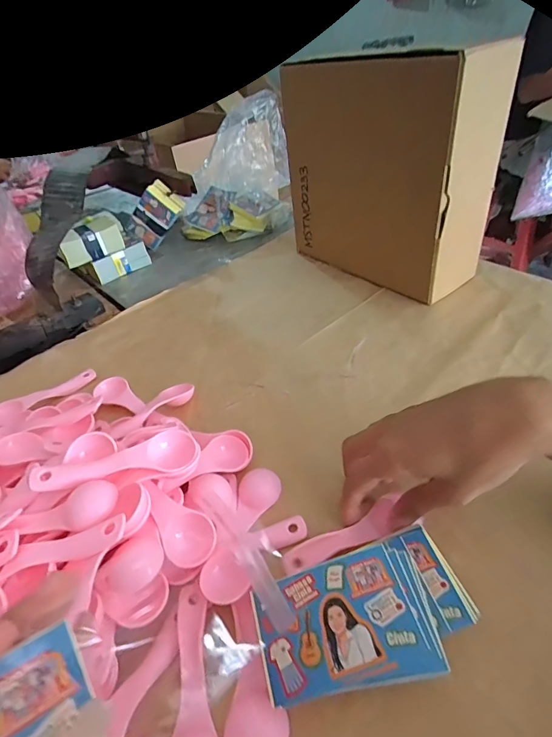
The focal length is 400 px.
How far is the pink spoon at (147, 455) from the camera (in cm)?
29.4
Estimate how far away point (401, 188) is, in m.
0.467
